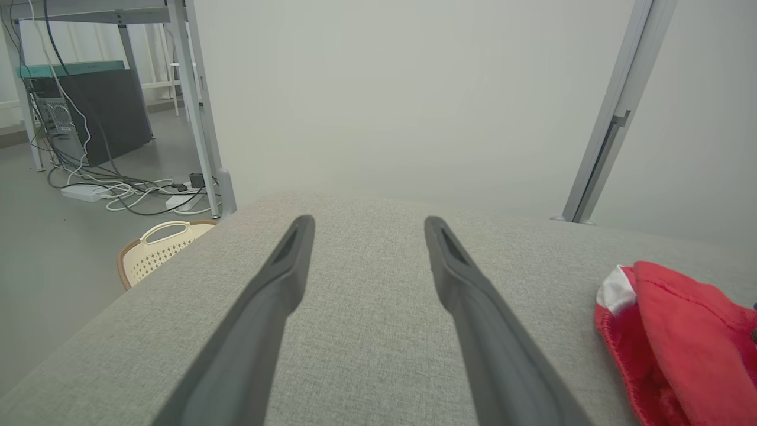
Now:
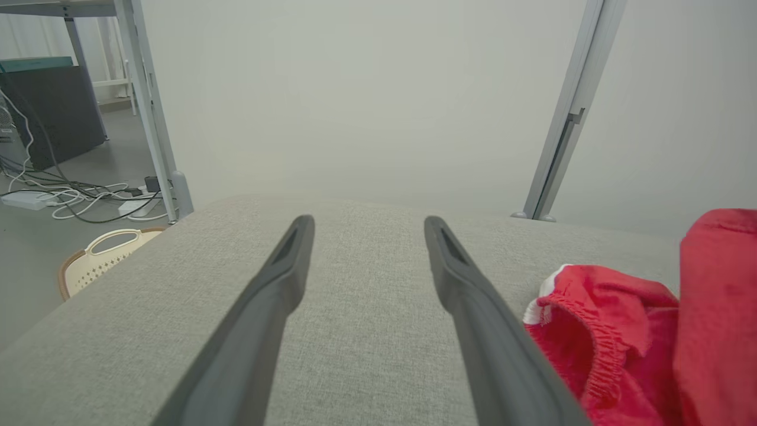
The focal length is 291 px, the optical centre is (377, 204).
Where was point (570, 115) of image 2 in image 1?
[614, 117]
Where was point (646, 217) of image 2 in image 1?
[694, 224]
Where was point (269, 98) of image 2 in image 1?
[311, 100]
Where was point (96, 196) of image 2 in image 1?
[145, 191]
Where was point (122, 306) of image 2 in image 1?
[192, 288]
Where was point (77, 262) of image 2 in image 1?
[132, 250]
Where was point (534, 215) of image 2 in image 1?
[574, 219]
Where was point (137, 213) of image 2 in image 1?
[182, 207]
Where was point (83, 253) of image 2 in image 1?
[138, 242]
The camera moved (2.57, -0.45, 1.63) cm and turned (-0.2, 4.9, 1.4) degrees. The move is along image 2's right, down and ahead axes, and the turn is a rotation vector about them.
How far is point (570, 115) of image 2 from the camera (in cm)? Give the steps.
Same point in image 1: (614, 117)
Lens distortion: small
Without the rotation = (614, 117) rotated by (0.2, -4.9, -1.4) degrees = (573, 116)
Disparity in x = 573 - 570 = 3 px, too small to triangulate
Depth by eye ~ 64.0 cm
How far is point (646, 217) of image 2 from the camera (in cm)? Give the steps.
Same point in image 1: (694, 224)
Lens distortion: too large to triangulate
Depth by eye ~ 70.5 cm
